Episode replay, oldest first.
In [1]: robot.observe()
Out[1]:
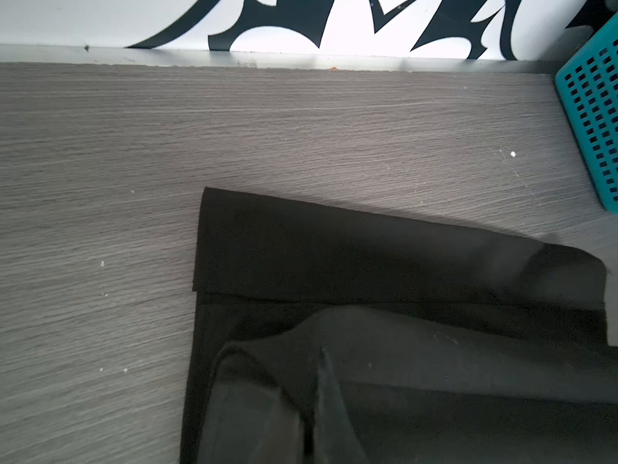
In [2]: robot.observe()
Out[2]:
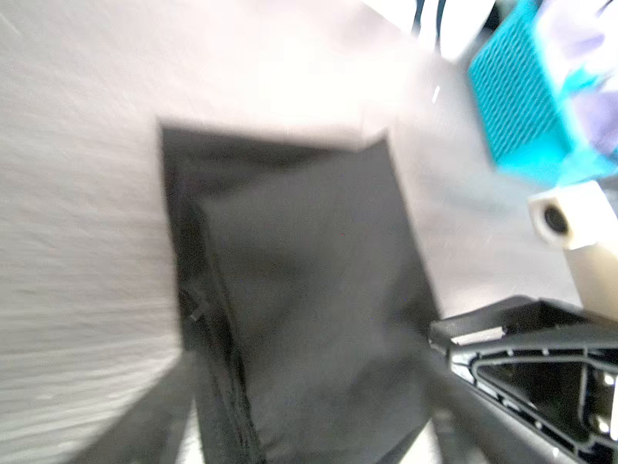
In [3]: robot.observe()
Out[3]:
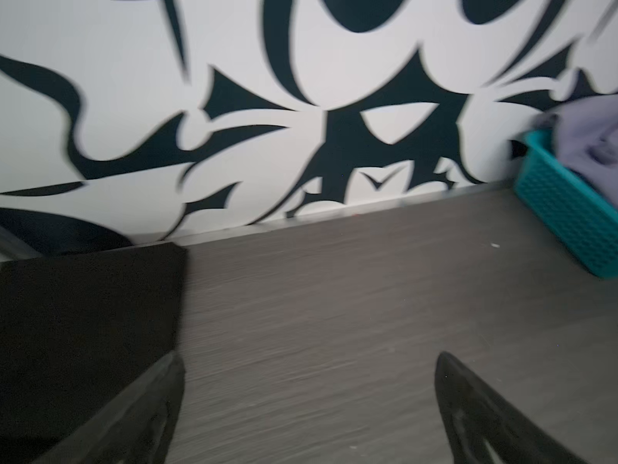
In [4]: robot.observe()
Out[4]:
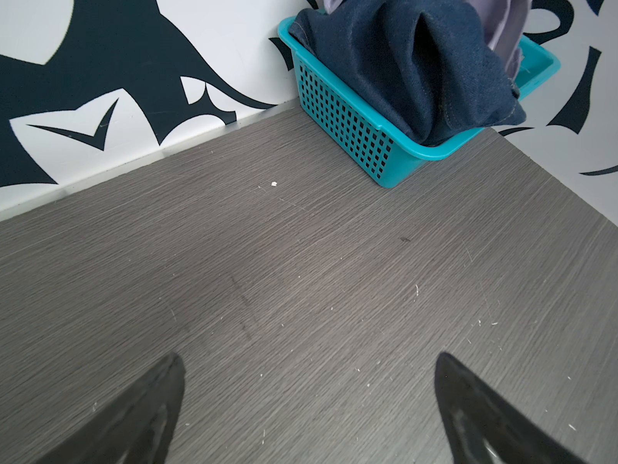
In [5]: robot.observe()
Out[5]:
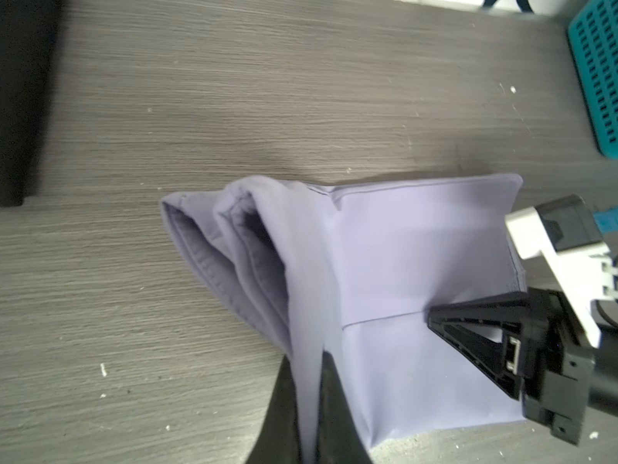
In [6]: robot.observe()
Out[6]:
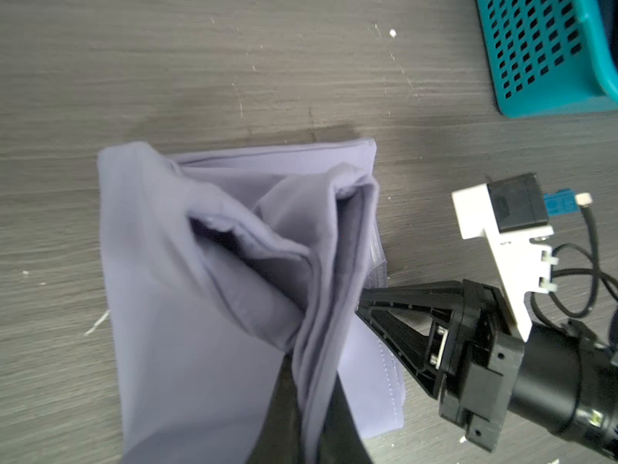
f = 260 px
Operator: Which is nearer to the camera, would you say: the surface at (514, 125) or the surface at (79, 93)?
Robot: surface at (79, 93)
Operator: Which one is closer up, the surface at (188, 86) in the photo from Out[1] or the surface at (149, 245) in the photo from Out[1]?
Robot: surface at (149, 245) in the photo from Out[1]
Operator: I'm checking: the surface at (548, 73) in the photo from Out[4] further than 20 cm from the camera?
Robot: Yes
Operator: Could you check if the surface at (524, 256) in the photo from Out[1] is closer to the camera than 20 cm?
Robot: No
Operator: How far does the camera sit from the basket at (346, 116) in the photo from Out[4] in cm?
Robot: 31.8
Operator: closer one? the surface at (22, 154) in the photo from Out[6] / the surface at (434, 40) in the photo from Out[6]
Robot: surface at (22, 154) in the photo from Out[6]
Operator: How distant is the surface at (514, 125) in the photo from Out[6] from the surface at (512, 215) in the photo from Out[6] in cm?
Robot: 21.4
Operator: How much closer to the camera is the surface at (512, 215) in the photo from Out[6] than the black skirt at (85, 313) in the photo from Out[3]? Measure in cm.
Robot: 14.8
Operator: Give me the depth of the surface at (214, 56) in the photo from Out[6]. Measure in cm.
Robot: 21.7
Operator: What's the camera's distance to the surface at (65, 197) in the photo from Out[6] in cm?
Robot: 18.5
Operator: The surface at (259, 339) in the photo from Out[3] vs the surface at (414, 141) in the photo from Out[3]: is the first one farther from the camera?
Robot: No
